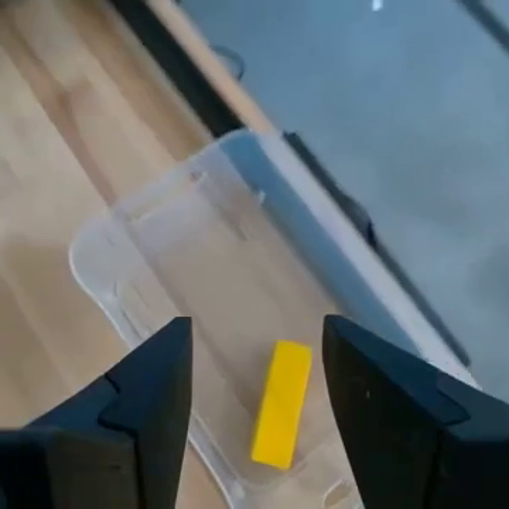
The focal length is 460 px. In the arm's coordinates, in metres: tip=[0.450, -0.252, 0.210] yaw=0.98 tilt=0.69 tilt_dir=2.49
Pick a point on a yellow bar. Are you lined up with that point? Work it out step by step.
Yellow bar: at (280, 403)
Where the gripper would land if it went straight down: (220, 384)
Gap right in the image ≈ 0.037 m
Gap up in the image ≈ -0.012 m
Image right, in the arm's axes = (cos(yaw), sin(yaw)) = (cos(0.98), sin(0.98)) = (0.557, 0.830)
Image up, in the arm's axes = (-sin(yaw), cos(yaw)) = (-0.830, 0.557)
Move = gap right × image right + gap up × image up = 0.037 × (0.557, 0.830) + (-0.012) × (-0.830, 0.557) = (0.031, 0.024) m
Target = tip + move = (0.450, -0.252) + (0.031, 0.024) = (0.481, -0.228) m
Length of the move = √(0.031² + 0.024²) = 0.039 m
Lined up (within 0.02 m)? 0.039 ≥ 0.02, so no
